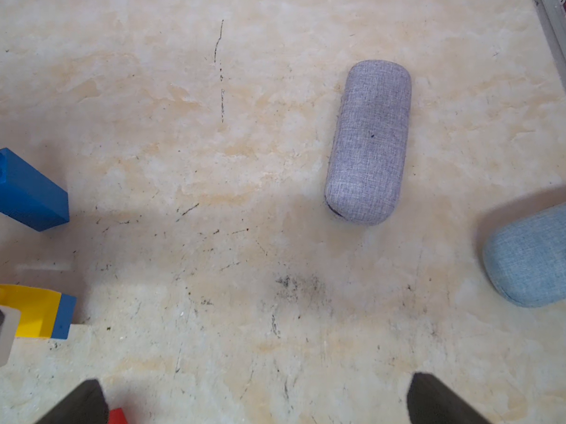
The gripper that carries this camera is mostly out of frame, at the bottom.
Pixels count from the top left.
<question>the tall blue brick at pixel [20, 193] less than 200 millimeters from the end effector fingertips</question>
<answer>no</answer>
